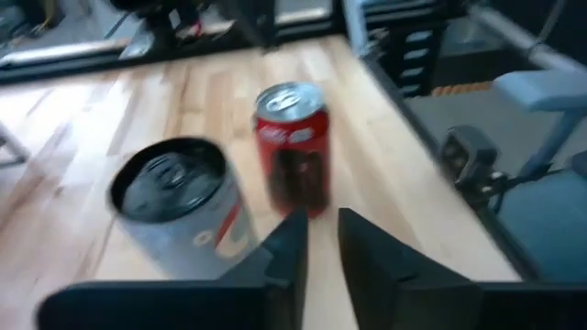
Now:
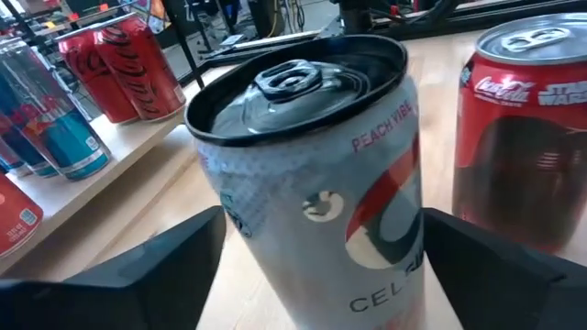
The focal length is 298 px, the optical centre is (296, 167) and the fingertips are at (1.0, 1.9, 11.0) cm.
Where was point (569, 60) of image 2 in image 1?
[298, 119]
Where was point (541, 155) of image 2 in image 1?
[300, 166]
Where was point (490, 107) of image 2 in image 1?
[269, 145]
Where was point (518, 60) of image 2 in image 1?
[276, 119]
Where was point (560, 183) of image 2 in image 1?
[313, 177]
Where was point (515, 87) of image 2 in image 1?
[278, 134]
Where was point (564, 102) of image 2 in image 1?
[301, 139]
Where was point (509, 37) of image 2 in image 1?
[271, 99]
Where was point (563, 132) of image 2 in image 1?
[305, 153]
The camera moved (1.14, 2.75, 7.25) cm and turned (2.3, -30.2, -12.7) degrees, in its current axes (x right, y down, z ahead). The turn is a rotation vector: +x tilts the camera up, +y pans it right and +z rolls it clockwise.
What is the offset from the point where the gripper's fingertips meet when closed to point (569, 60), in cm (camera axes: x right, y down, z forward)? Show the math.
In image 1: (298, 119)
Lens distortion: small
Corrected for the turn = (298, 119) rotated by (-2.3, 30.2, 12.7) degrees = (482, 146)
Parallax in x = 482 − 569 = -87 px
Pixels from centre = 482 − 296 = 186 px
Depth = (focal length × move right − pixels from centre × move ahead) / parallax = (298 × 1.14 − 186 × 7.25) / (-87) = (339.72 − 1348.5) / (-87) = -1008.78 / (-87) = 11.6 cm
Right of the camera ≈ 10.8 cm
Down from the camera ≈ -4.2 cm
Offset = (right, down, depth) − fingertips = (10.8, -4.2, 11.6) − (1.0, 1.9, 11.0) = (9.8, -6.1, 0.6) cm
Between the fingers? no
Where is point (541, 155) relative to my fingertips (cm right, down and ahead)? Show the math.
In image 1: (300, 166)
Lens distortion: small
Corrected for the turn = (300, 166) rotated by (-2.3, 30.2, 12.7) degrees = (472, 200)
Parallax in x = 472 − 541 = -69 px
Pixels from centre = 472 − 296 = 176 px
Depth = (focal length × move right − pixels from centre × move ahead) / parallax = (298 × 1.14 − 176 × 7.25) / (-69) = (339.72 − 1276) / (-69) = -936.28 / (-69) = 13.6 cm
Right of the camera ≈ 11.4 cm
Down from the camera ≈ -0.6 cm
Offset = (right, down, depth) − fingertips = (11.4, -0.6, 13.6) − (1.0, 1.9, 11.0) = (10.4, -2.5, 2.6) cm
Between the fingers? no
